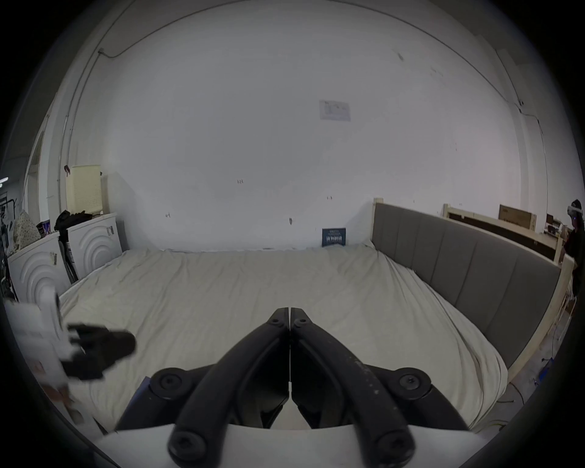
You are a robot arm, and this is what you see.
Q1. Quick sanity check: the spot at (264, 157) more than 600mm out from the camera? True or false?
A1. True

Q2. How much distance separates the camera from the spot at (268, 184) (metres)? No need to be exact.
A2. 1.13m

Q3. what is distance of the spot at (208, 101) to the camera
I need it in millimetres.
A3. 924mm

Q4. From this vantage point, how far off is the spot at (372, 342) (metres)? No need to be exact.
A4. 0.39m

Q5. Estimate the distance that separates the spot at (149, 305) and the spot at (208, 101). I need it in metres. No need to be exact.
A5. 1.33m

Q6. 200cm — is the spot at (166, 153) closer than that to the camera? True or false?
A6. True

